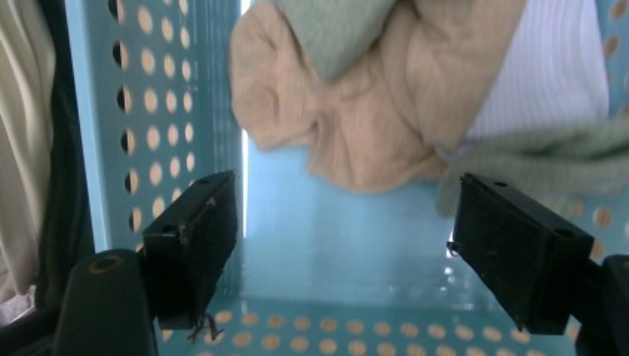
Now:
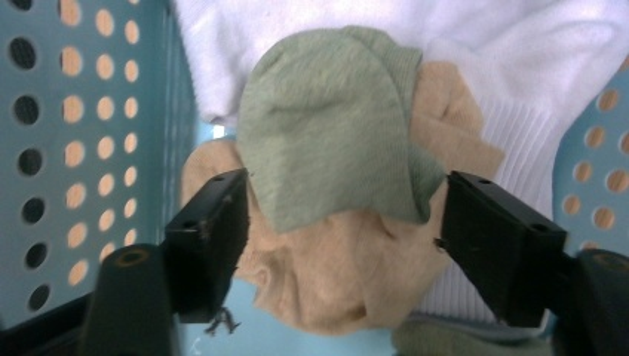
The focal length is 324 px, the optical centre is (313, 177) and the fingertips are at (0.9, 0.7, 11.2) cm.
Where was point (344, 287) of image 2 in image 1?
[394, 140]
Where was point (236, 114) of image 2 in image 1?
out of view
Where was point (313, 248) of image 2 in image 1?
[360, 105]
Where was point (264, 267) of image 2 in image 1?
[316, 119]
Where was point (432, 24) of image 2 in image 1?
out of view
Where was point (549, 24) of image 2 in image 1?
out of view
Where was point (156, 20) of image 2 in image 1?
out of view
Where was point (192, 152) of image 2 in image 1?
[236, 21]
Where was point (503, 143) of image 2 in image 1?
out of view
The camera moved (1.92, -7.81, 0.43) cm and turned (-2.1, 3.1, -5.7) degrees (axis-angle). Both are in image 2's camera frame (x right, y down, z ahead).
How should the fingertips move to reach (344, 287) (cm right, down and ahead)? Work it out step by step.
In image 1: (394, 140)
Lens distortion: small
Corrected for the turn = (394, 140) rotated by (2.1, -3.1, 5.7) degrees = (380, 136)
Disparity in y = 136 - 287 = -151 px
Pixels from centre = 136 - 177 = -41 px
Depth = (focal length * move down - pixels from centre * move ahead) / disparity = (324 * (-7.81) - (-41) * 0.43) / (-151) = (-2530.44 - (-17.63)) / (-151) = -2512.81 / (-151) = 16.6 cm
Right of the camera = (x - centre x) * depth / focal length = (344 - 313) * 16.6 / 324 = 1.6 cm
Down from the camera = (y - centre y) * depth / focal length = (287 - 177) * 16.6 / 324 = 5.6 cm
Offset = (right, down, depth) - fingertips = (1.6, 5.6, 16.6) - (0.9, 0.7, 11.2) = (0.7, 4.9, 5.4) cm
Between the fingers? no
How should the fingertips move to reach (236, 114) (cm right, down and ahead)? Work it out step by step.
In image 1: out of view, so can't triangulate
Depth ~ 14.1 cm
Right of the camera = (x - centre x) * depth / focal length = (236 - 313) * 14.1 / 324 = -3.4 cm
Down from the camera = (y - centre y) * depth / focal length = (114 - 177) * 14.1 / 324 = -2.7 cm
Offset = (right, down, depth) - fingertips = (-3.4, -2.7, 14.1) - (0.9, 0.7, 11.2) = (-4.3, -3.4, 2.9) cm
Between the fingers? no
